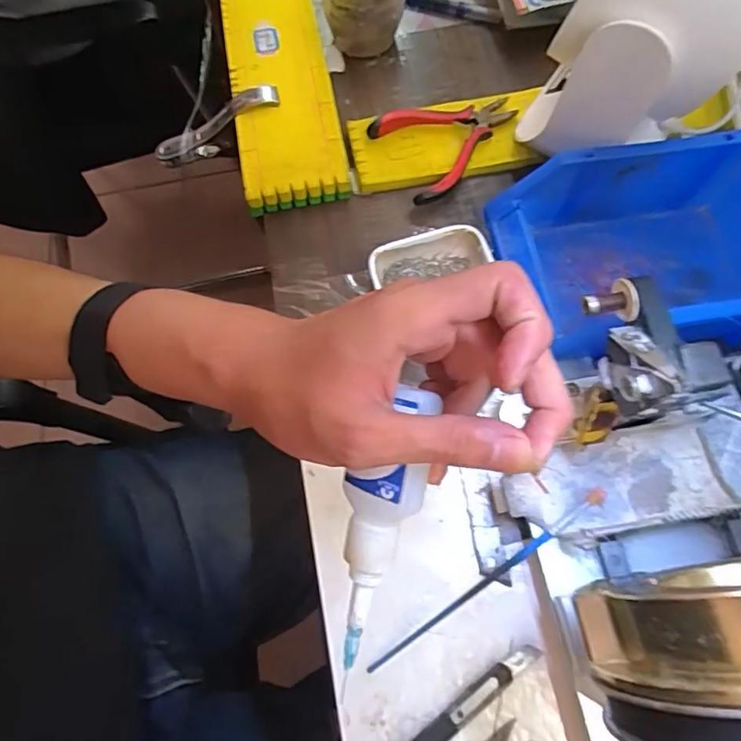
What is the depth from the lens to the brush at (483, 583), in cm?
31.5
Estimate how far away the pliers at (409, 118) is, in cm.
44.3
